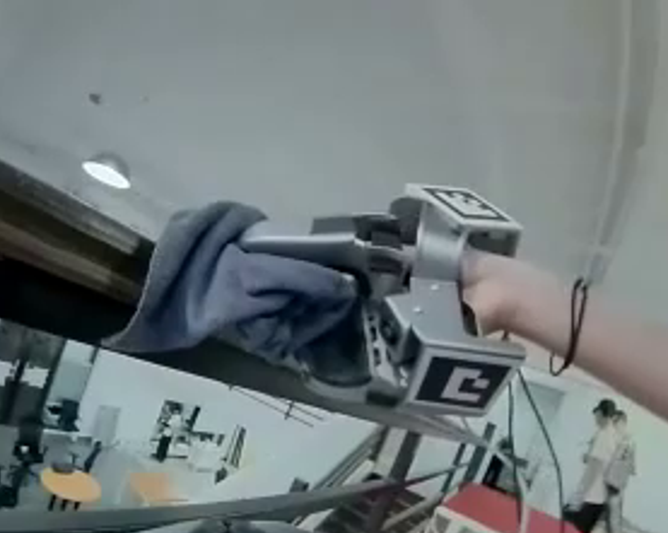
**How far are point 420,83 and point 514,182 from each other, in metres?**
about 1.65 m

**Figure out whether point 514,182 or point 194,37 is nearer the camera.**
point 194,37

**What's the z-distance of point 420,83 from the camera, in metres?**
about 3.29 m

